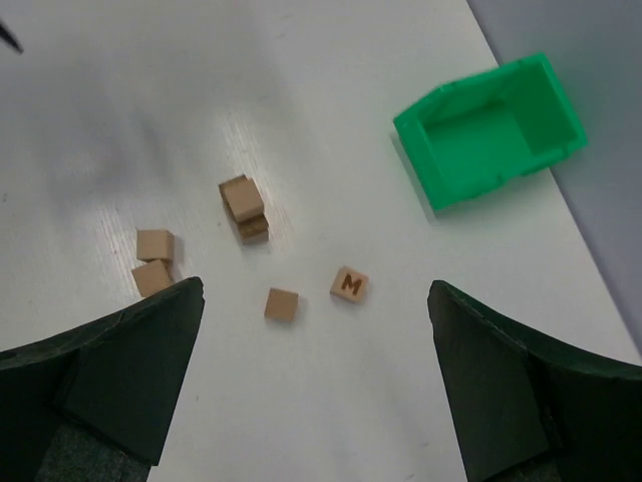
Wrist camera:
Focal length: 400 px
> Does the green bin at pixel 489,128 have to shift right or left so it's in the horizontal middle of the photo?
Left
> Compared with the wood block at pixel 282,303, is the green bin at pixel 489,128 on the right or the left in the picture?
Right
> Can you tell me whether moving the gripper 6 in forward would leave its fingertips short of the green bin at pixel 489,128? (Y/N)
Y
> For the green bin at pixel 489,128 to reach the wood block at pixel 282,303, which vertical direction in the image does it need to move?
Down
